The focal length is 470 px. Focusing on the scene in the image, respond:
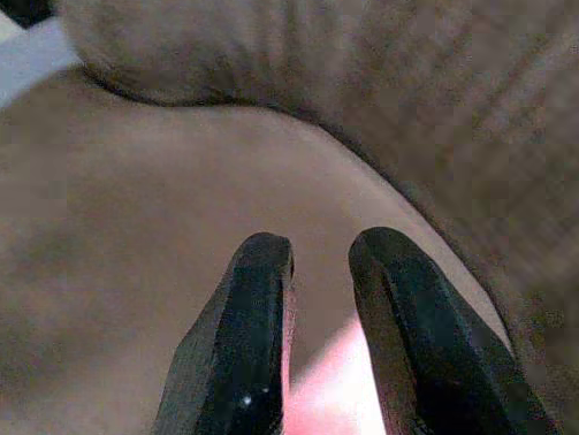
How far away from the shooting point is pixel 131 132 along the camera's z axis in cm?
53.0

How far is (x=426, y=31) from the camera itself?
19.64 inches

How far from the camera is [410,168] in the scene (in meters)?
0.582

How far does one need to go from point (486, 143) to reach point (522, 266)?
0.454ft

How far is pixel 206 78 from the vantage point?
577 mm

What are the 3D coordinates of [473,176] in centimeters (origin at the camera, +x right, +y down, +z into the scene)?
(20.6, -4.6, 51.8)

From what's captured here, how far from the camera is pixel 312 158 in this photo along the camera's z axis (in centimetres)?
59.7

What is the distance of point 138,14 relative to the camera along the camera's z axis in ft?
1.669

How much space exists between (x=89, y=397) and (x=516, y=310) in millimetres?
445

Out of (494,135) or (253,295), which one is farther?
(494,135)

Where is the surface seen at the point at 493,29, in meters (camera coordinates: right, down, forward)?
(0.208, -0.192, 0.463)

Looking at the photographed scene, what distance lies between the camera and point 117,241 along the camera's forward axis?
1.524 feet

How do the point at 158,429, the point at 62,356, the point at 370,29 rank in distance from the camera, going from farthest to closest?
the point at 370,29
the point at 62,356
the point at 158,429

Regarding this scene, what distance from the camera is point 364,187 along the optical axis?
23.55 inches

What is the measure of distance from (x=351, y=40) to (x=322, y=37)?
34 millimetres

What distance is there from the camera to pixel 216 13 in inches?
20.11

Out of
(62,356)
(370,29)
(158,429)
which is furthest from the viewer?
(370,29)

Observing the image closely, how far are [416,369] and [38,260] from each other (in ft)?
1.512

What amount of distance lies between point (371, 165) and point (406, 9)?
0.668 ft

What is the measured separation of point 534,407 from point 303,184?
0.513m

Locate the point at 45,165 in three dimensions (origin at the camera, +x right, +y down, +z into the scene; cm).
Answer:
(-25.9, -5.6, 48.9)

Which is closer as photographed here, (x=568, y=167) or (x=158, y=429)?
(x=158, y=429)
